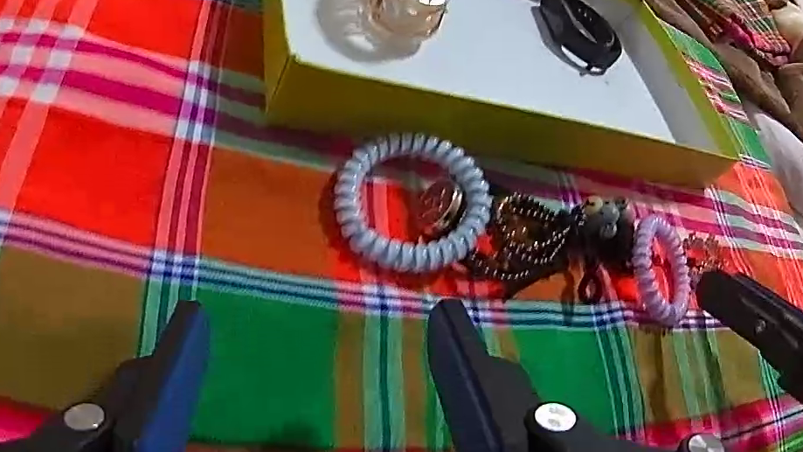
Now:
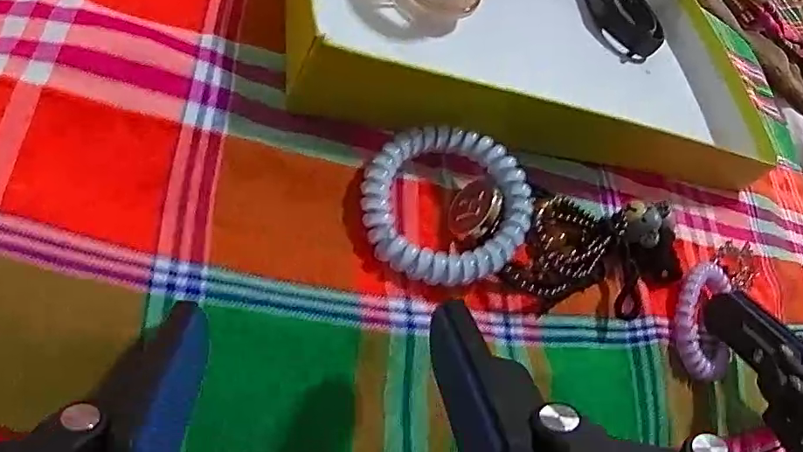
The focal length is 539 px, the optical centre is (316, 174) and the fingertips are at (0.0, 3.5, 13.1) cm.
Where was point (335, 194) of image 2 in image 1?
[311, 195]
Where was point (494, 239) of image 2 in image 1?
[456, 230]
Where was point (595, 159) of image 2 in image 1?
[555, 161]
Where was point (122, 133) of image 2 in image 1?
[121, 145]
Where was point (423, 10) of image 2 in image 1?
[388, 35]
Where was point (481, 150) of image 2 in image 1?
[442, 153]
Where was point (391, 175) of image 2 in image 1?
[361, 177]
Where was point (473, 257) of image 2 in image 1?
[438, 246]
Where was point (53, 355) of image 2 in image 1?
[64, 333]
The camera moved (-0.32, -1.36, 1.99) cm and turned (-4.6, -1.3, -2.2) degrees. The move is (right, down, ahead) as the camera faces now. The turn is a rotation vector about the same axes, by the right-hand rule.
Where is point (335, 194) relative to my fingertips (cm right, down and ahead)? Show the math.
Same point in image 1: (311, 195)
Lens distortion: small
Without the rotation = (311, 195) rotated by (4.6, 1.3, 2.2) degrees = (323, 152)
Shift in y = 152 - 194 = -42 px
Pixels from centre = 152 - 174 = -22 px
Depth = (focal length * move down - pixels from centre * move ahead) / shift = (539 * (-1.36) - (-22) * 1.99) / (-42) = (-733.04 - (-43.78)) / (-42) = -689.26 / (-42) = 16.4 cm
Right of the camera = (x - centre x) * depth / focal length = (335 - 316) * 16.4 / 539 = 0.6 cm
Down from the camera = (y - centre y) * depth / focal length = (194 - 174) * 16.4 / 539 = 0.6 cm
Offset = (right, down, depth) - fingertips = (0.6, 0.6, 16.4) - (0.0, 3.5, 13.1) = (0.6, -2.9, 3.3) cm
If I closed now, would that point be between the fingertips? no
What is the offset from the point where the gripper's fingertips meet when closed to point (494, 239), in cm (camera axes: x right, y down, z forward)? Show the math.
Same point in image 1: (456, 230)
Lens distortion: small
Without the rotation = (456, 230) rotated by (4.6, 1.3, 2.2) degrees = (467, 192)
Shift in y = 192 - 239 = -47 px
Pixels from centre = 192 - 174 = 18 px
Depth = (focal length * move down - pixels from centre * move ahead) / shift = (539 * (-1.36) - 18 * 1.99) / (-47) = (-733.04 - 35.82) / (-47) = -768.86 / (-47) = 16.4 cm
Right of the camera ~ 5.7 cm
Down from the camera ~ 2.0 cm
Offset = (right, down, depth) - fingertips = (5.7, 2.0, 16.4) - (0.0, 3.5, 13.1) = (5.7, -1.5, 3.3) cm
If I closed now, would that point be between the fingertips? no
